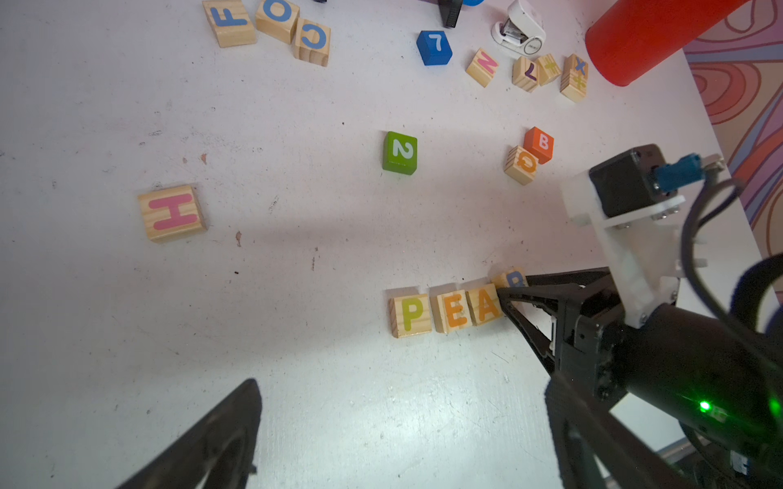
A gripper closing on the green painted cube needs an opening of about 0.031 meters.
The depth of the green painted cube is 0.249 meters.
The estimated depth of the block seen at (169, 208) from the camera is 0.181 meters.
